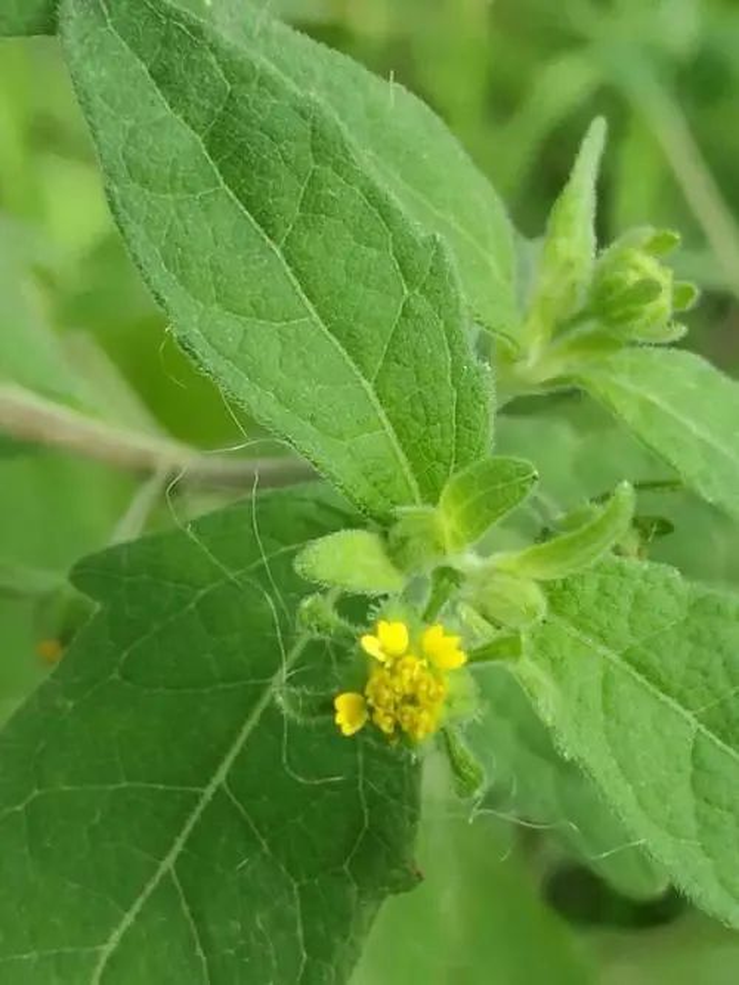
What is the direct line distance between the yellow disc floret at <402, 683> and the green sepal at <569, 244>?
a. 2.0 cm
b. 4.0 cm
b
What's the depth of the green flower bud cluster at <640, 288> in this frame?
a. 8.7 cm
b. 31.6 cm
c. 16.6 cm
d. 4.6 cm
c
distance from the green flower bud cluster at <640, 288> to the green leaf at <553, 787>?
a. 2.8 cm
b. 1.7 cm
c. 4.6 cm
c
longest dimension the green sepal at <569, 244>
1.6 cm
